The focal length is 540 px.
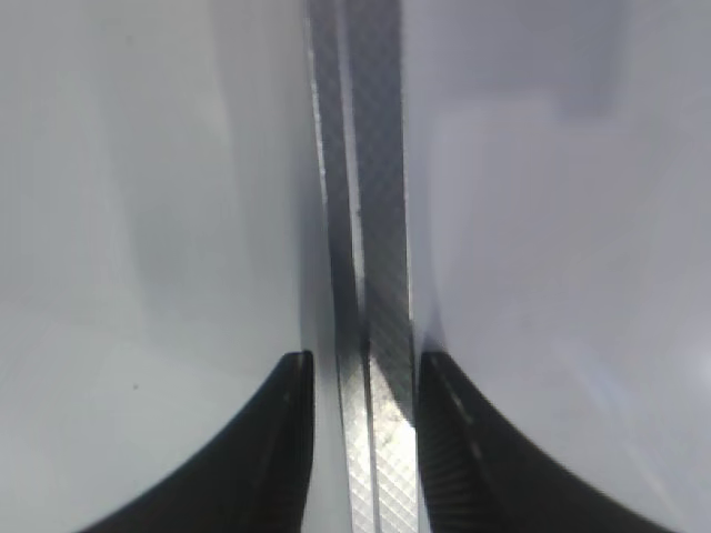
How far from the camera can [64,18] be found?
4.22 inches

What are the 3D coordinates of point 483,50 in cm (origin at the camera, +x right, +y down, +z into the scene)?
(2.4, -3.8, 10.5)

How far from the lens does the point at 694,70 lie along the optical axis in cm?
10.7

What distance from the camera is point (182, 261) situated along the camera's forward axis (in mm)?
126

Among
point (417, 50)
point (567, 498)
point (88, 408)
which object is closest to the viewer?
point (567, 498)

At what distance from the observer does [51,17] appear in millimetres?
107

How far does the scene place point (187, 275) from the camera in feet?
0.418

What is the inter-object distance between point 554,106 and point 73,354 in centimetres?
12.6

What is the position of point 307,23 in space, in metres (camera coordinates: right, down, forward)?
(-0.010, -0.043, 0.105)

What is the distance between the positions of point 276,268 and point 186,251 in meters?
0.021

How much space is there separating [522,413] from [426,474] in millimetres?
39

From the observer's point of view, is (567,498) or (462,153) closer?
(567,498)

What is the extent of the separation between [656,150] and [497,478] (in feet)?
0.254

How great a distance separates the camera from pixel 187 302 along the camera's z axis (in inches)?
5.12

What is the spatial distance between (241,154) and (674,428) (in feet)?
0.397

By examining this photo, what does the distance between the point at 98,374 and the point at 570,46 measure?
13.2cm

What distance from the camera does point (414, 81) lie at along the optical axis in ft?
0.353

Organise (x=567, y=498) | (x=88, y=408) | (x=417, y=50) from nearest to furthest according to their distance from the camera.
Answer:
(x=567, y=498) → (x=417, y=50) → (x=88, y=408)

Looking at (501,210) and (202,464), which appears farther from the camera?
(501,210)

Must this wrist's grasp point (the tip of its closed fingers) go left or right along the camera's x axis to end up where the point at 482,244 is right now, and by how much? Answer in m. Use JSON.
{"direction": "right", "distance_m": 0.025}

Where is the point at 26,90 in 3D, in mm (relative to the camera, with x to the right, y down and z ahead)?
(-69, -33, 113)

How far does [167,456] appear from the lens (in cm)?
14.7

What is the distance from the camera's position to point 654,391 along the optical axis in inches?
5.15

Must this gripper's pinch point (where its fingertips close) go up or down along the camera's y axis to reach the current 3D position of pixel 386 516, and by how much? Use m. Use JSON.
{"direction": "down", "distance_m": 0.038}

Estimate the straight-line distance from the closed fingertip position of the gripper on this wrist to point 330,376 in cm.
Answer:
1.6

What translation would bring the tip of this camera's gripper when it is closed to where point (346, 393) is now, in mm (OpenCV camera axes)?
(-5, 3, 13)
